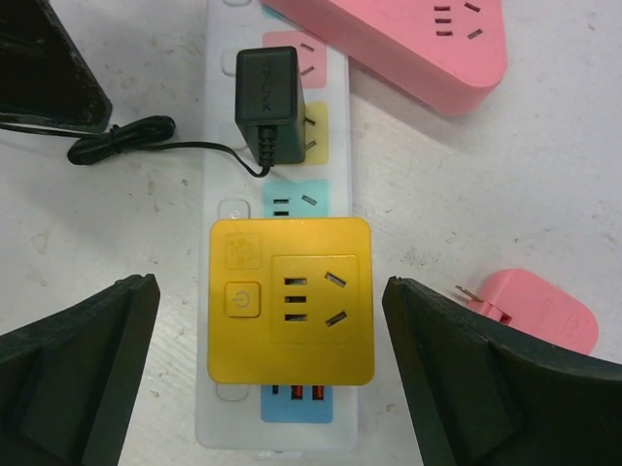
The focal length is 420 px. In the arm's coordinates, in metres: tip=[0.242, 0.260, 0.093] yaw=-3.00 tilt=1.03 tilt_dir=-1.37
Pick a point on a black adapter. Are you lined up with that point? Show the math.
Black adapter: at (270, 111)
Going straight down, the gripper lands at: (269, 284)
Offset right in the image: about -0.001 m
Offset up in the image: about 0.069 m
Image right, in the arm's axes = (cos(yaw), sin(yaw)) = (cos(-3.00), sin(-3.00)) = (-0.990, -0.141)
Image up, in the arm's axes = (-sin(yaw), cos(yaw)) = (0.141, -0.990)
Move = offset right * image right + offset up * image up = -0.001 * (-0.990, -0.141) + 0.069 * (0.141, -0.990) = (0.011, -0.068) m
Target = tip + move = (0.242, 0.260) + (0.011, -0.068) = (0.253, 0.192) m
Length of the move = sqrt(0.011^2 + (-0.068)^2) = 0.069 m
Lined up (within 0.02 m)? 0.069 >= 0.02, so no
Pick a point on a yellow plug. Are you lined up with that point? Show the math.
Yellow plug: at (291, 264)
Going straight down, the gripper lands at: (269, 284)
Offset right in the image: about 0.007 m
Offset up in the image: about 0.007 m
Image right, in the arm's axes = (cos(yaw), sin(yaw)) = (cos(-3.00), sin(-3.00)) = (-0.990, -0.141)
Image up, in the arm's axes = (-sin(yaw), cos(yaw)) = (0.141, -0.990)
Move = offset right * image right + offset up * image up = 0.007 * (-0.990, -0.141) + 0.007 * (0.141, -0.990) = (-0.006, -0.008) m
Target = tip + move = (0.242, 0.260) + (-0.006, -0.008) = (0.236, 0.252) m
Length of the move = sqrt((-0.006)^2 + (-0.008)^2) = 0.010 m
Lined up (within 0.02 m)? 0.010 < 0.02, so yes
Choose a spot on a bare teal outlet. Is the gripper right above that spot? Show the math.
Bare teal outlet: at (293, 198)
Going straight down, the gripper lands at: (269, 284)
Offset right in the image: about 0.005 m
Offset up in the image: about 0.045 m
Image right, in the arm's axes = (cos(yaw), sin(yaw)) = (cos(-3.00), sin(-3.00)) = (-0.990, -0.141)
Image up, in the arm's axes = (-sin(yaw), cos(yaw)) = (0.141, -0.990)
Move = offset right * image right + offset up * image up = 0.005 * (-0.990, -0.141) + 0.045 * (0.141, -0.990) = (0.001, -0.045) m
Target = tip + move = (0.242, 0.260) + (0.001, -0.045) = (0.243, 0.215) m
Length of the move = sqrt(0.001^2 + (-0.045)^2) = 0.045 m
Lined up (within 0.02 m)? 0.045 >= 0.02, so no
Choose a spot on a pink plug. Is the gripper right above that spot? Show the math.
Pink plug: at (516, 300)
Going straight down, the gripper lands at: (269, 284)
Offset right in the image: about 0.117 m
Offset up in the image: about -0.007 m
Image right, in the arm's axes = (cos(yaw), sin(yaw)) = (cos(-3.00), sin(-3.00)) = (-0.990, -0.141)
Image up, in the arm's axes = (-sin(yaw), cos(yaw)) = (0.141, -0.990)
Move = offset right * image right + offset up * image up = 0.117 * (-0.990, -0.141) + (-0.007) * (0.141, -0.990) = (-0.117, -0.010) m
Target = tip + move = (0.242, 0.260) + (-0.117, -0.010) = (0.125, 0.250) m
Length of the move = sqrt((-0.117)^2 + (-0.010)^2) = 0.117 m
Lined up (within 0.02 m)? 0.117 >= 0.02, so no
